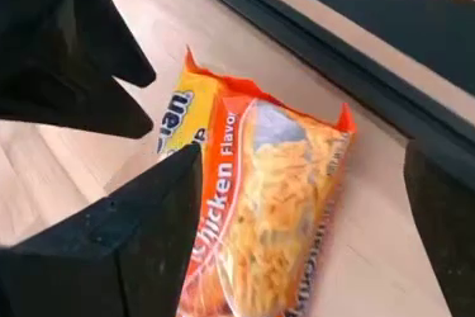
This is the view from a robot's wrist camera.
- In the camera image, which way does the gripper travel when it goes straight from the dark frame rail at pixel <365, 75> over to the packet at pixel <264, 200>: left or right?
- Left
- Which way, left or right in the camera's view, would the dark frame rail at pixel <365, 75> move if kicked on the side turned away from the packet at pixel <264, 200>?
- Left
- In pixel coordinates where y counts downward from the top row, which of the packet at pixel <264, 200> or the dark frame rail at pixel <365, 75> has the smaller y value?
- The dark frame rail
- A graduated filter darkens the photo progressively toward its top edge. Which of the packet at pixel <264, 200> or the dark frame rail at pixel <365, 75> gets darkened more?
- The dark frame rail
